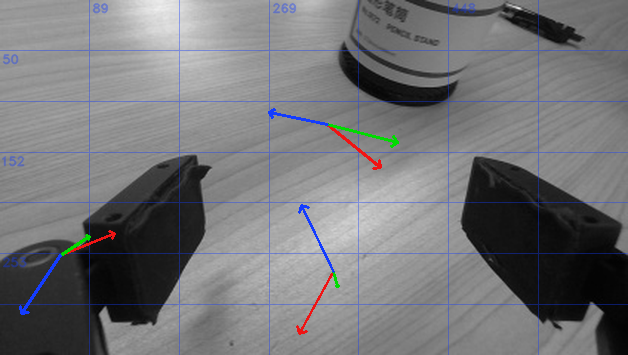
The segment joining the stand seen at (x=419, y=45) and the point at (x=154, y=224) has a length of 16.1 cm.
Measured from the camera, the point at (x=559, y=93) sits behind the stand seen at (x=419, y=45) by 6.0 cm.
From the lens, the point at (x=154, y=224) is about 7.1 cm away.
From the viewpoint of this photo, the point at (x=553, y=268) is 6.6 cm away.
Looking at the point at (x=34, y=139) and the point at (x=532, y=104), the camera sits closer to the point at (x=34, y=139).
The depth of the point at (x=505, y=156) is 18.7 cm.
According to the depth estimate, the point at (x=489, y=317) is 13.0 cm from the camera.
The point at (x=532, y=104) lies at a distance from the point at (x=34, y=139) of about 29.4 cm.
